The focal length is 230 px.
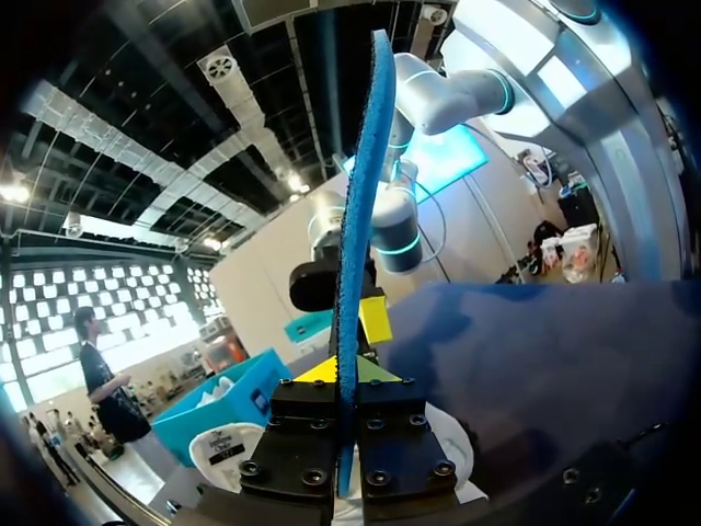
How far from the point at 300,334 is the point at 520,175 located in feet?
10.055

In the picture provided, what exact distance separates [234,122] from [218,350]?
5.007 meters

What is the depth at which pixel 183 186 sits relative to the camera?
15.477 ft

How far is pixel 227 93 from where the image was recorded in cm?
327.3

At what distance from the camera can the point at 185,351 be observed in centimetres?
565.4

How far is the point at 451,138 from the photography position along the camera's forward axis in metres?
1.447

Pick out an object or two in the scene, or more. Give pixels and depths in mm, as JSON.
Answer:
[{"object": "insole", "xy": [357, 208], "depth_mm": 69}]

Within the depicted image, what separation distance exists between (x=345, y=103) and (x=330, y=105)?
1.677 ft

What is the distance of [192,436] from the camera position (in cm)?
30.9

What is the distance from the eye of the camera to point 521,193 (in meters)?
2.157

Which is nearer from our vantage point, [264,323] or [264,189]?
[264,323]

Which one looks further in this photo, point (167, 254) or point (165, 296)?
point (167, 254)

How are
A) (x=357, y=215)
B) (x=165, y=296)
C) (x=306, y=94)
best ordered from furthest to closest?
(x=165, y=296) → (x=306, y=94) → (x=357, y=215)

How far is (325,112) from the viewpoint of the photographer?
5031 millimetres

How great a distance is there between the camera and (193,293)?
6747 millimetres

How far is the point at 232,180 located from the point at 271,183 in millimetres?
1250

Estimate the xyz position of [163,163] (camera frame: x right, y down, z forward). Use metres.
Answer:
(-4.346, -2.456, 3.721)

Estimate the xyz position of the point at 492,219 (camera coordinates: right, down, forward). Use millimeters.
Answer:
(1617, -548, 2211)
